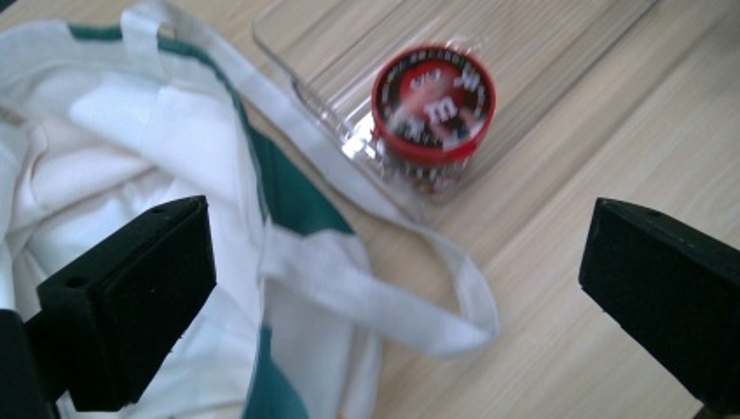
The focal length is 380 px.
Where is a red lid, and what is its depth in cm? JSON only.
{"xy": [433, 91], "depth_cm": 19.4}
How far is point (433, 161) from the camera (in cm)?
19.3
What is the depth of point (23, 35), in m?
0.224
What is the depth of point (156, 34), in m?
0.222
